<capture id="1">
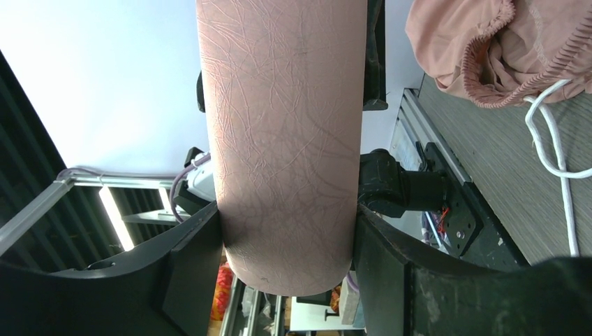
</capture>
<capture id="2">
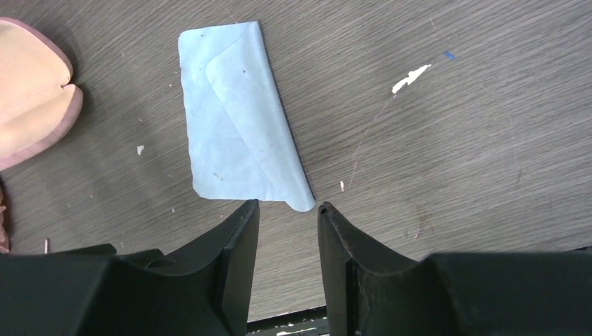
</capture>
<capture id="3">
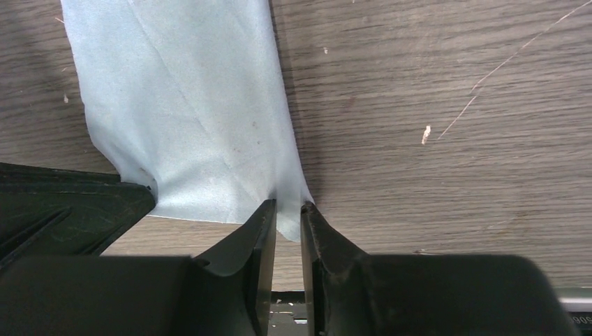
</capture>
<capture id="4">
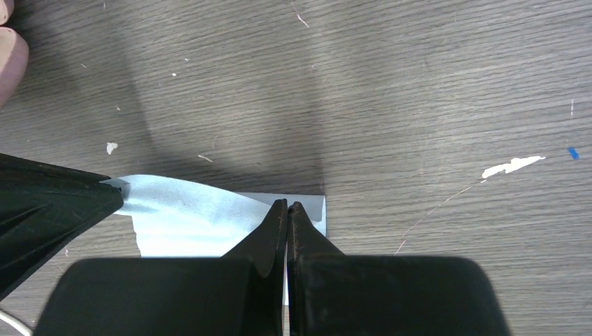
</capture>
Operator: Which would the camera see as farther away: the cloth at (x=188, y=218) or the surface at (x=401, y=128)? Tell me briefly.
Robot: The cloth at (x=188, y=218) is farther.
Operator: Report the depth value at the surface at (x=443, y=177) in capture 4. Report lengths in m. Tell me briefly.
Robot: 0.163 metres from the camera.
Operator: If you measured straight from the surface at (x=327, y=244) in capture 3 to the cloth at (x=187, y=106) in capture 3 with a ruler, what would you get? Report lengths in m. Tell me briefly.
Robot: Straight line: 0.084 metres.
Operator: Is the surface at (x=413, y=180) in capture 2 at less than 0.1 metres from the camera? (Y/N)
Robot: N
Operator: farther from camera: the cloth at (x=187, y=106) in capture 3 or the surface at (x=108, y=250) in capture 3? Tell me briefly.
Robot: The surface at (x=108, y=250) in capture 3.
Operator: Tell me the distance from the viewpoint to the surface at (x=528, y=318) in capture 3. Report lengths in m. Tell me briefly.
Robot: Roughly 0.030 metres from the viewpoint.
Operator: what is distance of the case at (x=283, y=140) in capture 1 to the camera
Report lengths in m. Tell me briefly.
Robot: Looks like 0.111 metres.
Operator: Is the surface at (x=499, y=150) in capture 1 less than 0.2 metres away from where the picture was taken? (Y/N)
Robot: N
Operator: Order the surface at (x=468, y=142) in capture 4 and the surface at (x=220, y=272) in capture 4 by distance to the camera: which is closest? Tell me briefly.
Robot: The surface at (x=220, y=272) in capture 4.
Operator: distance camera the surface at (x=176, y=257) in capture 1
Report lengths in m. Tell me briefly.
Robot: I'd say 0.085 metres.
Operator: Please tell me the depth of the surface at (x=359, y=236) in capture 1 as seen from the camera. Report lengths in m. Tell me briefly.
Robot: The depth is 0.129 metres.
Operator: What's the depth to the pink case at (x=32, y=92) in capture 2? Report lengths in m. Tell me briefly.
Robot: Close to 0.264 metres.
